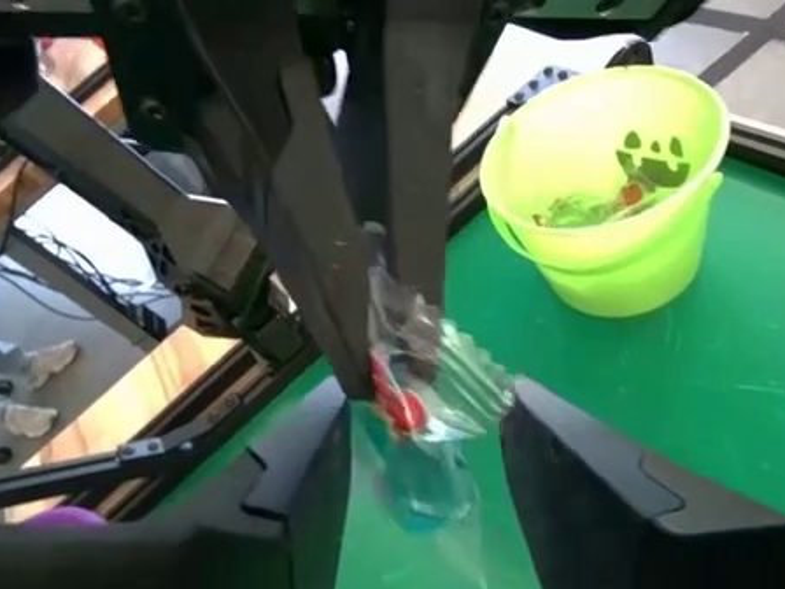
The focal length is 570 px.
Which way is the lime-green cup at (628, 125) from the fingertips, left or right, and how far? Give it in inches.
right 6.4
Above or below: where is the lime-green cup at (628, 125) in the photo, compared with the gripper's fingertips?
above
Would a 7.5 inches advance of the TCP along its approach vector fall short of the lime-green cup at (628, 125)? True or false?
true
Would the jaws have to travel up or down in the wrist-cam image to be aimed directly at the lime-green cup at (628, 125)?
up
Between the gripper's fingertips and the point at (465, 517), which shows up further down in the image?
the point at (465, 517)
